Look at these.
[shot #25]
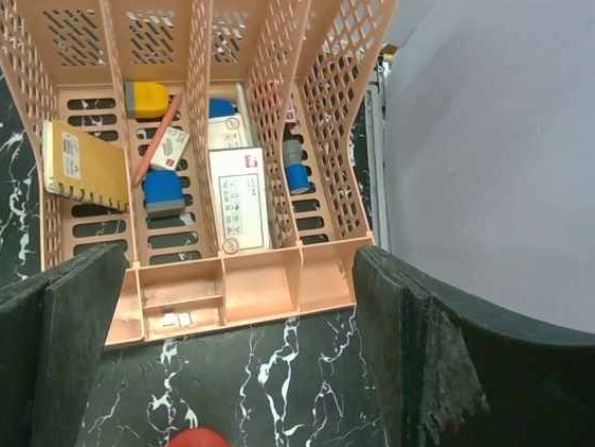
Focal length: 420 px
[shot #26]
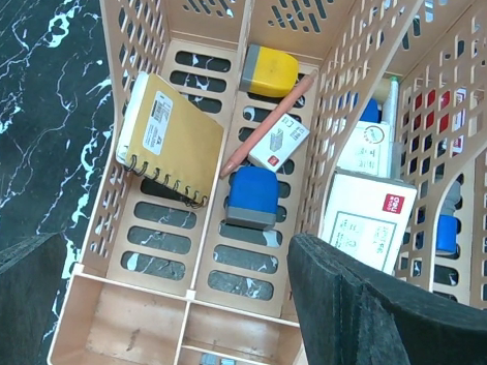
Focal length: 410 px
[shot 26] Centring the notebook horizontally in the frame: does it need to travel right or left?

right

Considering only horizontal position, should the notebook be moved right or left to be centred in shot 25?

right

